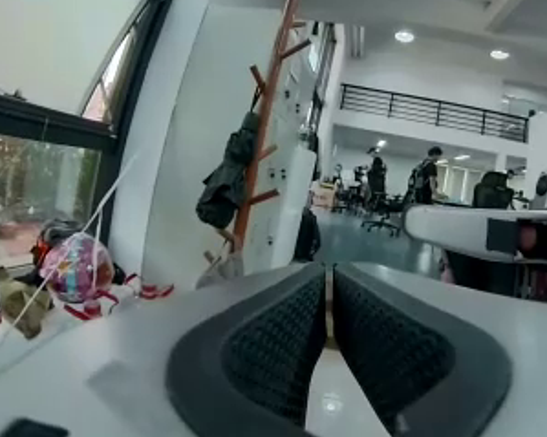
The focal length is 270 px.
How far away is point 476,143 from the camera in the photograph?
3832 millimetres

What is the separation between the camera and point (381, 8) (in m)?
1.872

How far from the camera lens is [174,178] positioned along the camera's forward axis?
127.9 centimetres

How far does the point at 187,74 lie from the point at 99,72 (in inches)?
20.27

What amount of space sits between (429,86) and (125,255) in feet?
14.917

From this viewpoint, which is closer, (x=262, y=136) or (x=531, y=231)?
(x=531, y=231)

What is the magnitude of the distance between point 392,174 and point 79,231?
4.387 metres

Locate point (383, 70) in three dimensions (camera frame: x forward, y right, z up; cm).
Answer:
(381.4, 178.7, 236.9)

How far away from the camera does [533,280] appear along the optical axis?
0.155m

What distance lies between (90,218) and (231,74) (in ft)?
3.380

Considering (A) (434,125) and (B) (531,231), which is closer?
(B) (531,231)

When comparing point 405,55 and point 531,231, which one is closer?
point 531,231

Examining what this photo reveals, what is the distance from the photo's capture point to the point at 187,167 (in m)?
1.252

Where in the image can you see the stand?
(268, 101)

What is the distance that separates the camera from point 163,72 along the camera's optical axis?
4.037ft

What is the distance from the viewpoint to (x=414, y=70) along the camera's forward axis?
3666 mm

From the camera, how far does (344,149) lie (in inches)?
170.33

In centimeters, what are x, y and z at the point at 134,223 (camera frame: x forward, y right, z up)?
(137.1, -68.6, -5.2)
